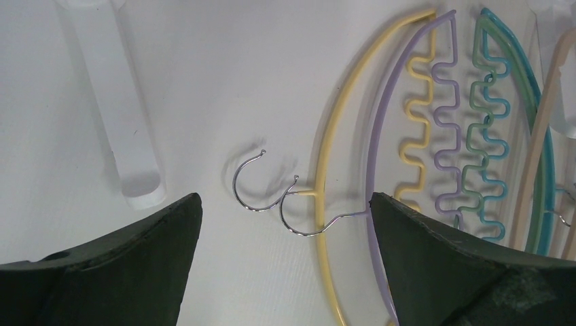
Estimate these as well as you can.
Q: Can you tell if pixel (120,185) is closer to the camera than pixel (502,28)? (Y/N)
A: Y
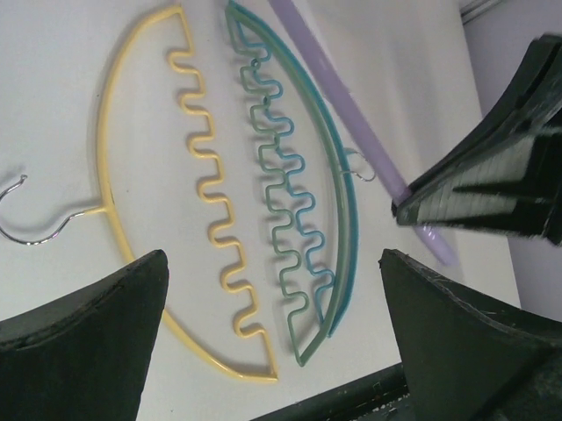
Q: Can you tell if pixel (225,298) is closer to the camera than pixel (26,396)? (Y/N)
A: N
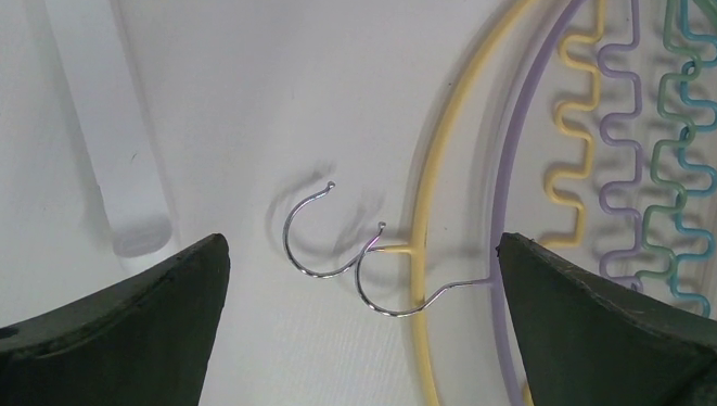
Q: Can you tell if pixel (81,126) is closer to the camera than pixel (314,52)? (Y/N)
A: Y
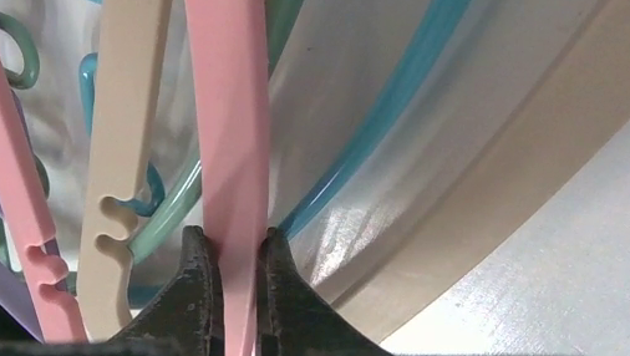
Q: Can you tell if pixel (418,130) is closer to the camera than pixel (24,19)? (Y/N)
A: Y
